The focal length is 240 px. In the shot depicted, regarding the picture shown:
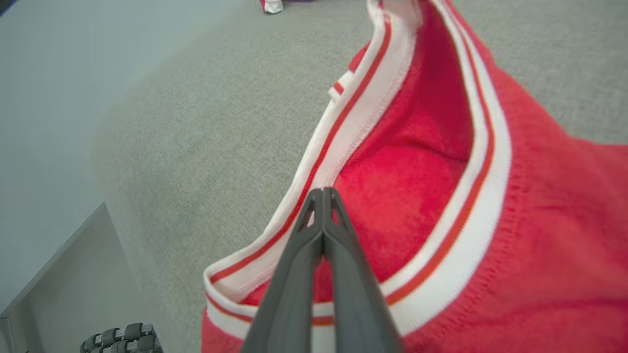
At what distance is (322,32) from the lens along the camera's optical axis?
25.8cm

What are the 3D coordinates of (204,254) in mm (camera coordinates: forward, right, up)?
(155, -70, -51)

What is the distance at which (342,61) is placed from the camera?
21.5 centimetres

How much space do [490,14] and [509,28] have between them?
0.026 meters

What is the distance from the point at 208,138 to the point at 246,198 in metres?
0.087

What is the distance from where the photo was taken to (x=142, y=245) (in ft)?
0.591

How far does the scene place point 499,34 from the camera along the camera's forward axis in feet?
0.573

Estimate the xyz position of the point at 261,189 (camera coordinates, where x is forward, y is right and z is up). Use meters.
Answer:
(0.165, -0.035, -0.009)

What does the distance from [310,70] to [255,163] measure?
0.349 feet

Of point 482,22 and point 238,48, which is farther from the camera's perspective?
point 238,48

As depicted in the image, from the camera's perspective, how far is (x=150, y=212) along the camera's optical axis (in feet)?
0.643

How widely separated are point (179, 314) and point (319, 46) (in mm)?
253

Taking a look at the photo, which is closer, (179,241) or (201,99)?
(179,241)

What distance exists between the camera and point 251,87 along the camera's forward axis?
0.786ft

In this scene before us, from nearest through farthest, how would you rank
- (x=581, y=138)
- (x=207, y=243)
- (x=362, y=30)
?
(x=581, y=138)
(x=207, y=243)
(x=362, y=30)

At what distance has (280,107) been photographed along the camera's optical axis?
0.206 m

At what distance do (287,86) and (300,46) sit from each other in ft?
0.225

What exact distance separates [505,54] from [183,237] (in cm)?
25.8

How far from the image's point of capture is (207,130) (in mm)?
226

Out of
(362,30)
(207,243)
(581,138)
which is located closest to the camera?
(581,138)

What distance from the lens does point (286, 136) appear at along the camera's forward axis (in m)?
0.184

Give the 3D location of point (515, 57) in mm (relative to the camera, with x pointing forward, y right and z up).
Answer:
(157, 137, 80)

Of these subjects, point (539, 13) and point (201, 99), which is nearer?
point (539, 13)
